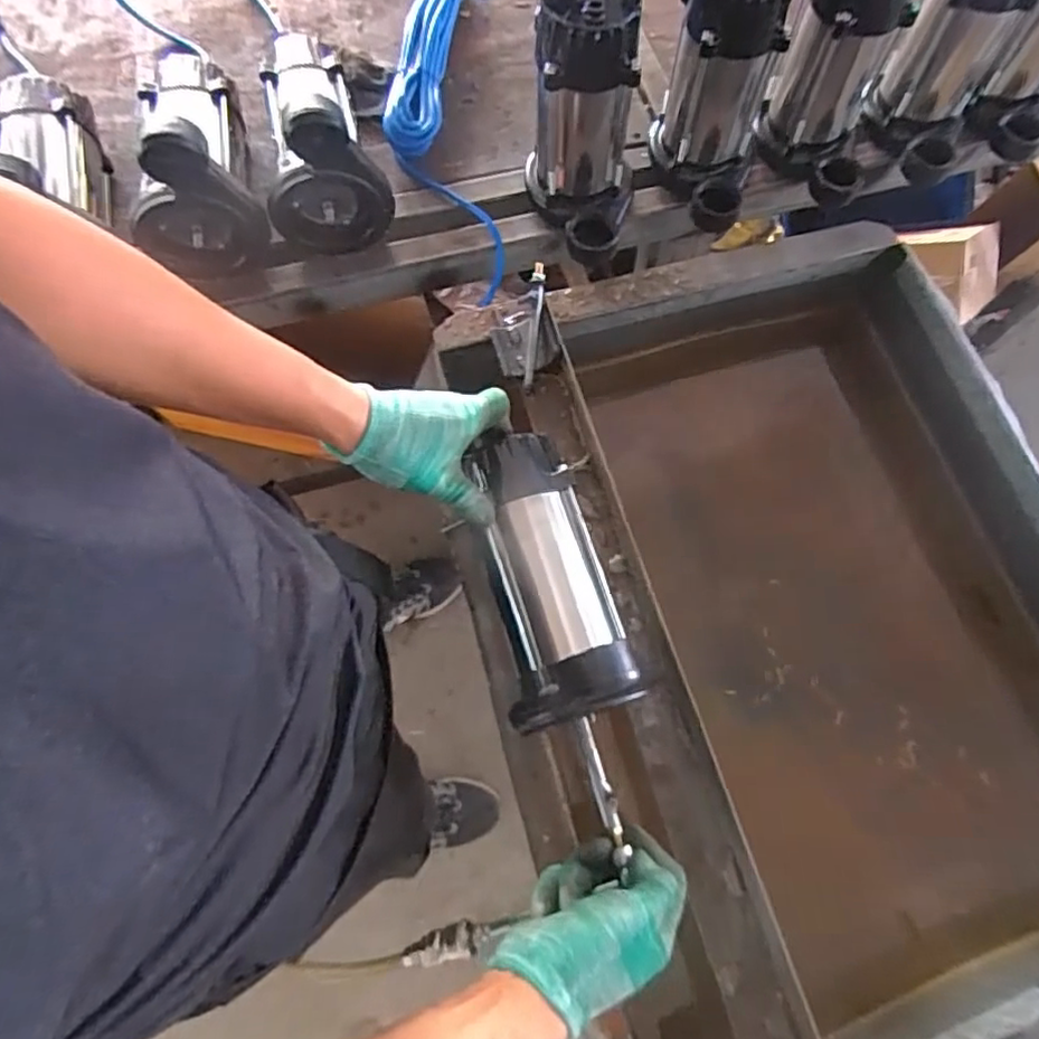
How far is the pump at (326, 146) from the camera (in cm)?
71.2
